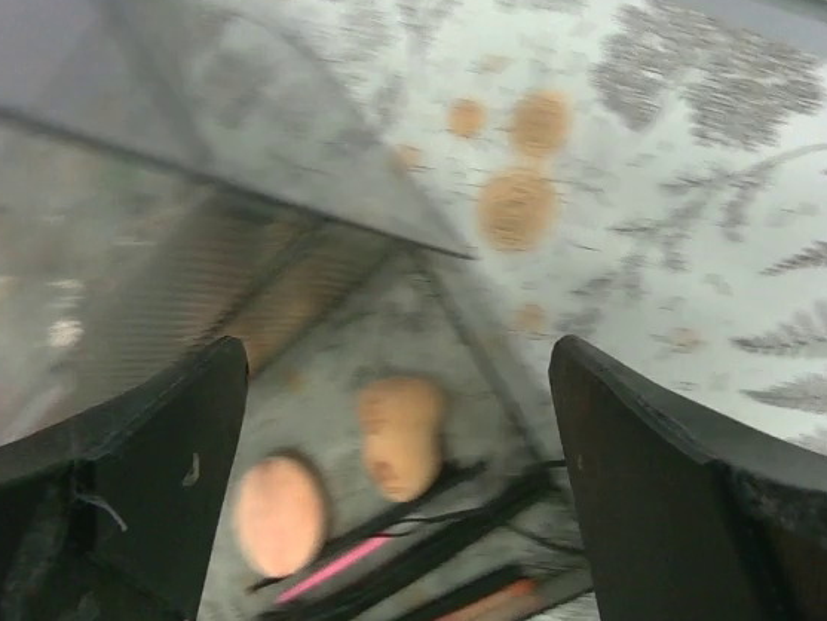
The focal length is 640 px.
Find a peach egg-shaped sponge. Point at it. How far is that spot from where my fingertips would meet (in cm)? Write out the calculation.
Where the fingertips would meet: pixel (397, 350), depth ≈ 14.9 cm
Peach egg-shaped sponge: pixel (278, 508), depth ≈ 32.8 cm
Ahead = object depth − fingertip depth = 32.8 − 14.9 = 17.9 cm
Right of the fingertips ≈ -6.2 cm
Down from the fingertips ≈ 10.3 cm
Distance = √(ahead² + right² + down²) = √(17.9² + (-6.2)² + 10.3²) = 21.6 cm
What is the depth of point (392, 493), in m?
0.28
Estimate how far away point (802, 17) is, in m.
0.25
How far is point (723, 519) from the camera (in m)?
0.07
